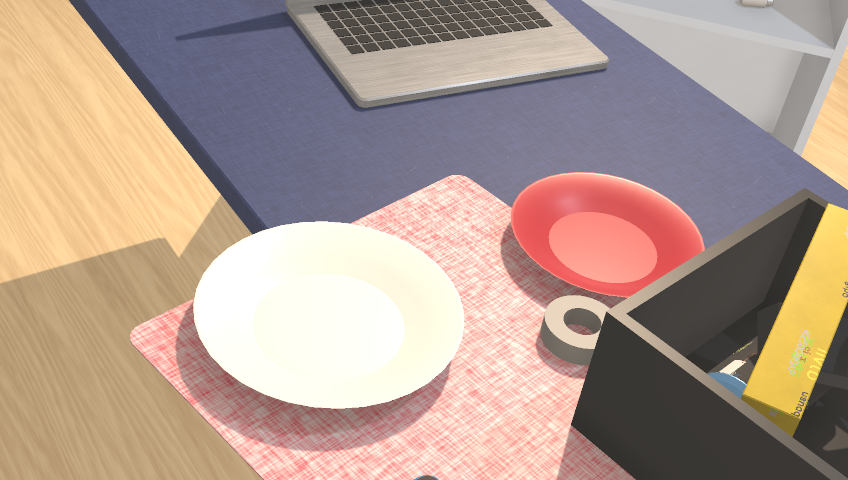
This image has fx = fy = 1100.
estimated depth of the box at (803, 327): 30.2 inches
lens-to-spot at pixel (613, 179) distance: 42.0 inches
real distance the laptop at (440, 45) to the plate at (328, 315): 18.2 inches
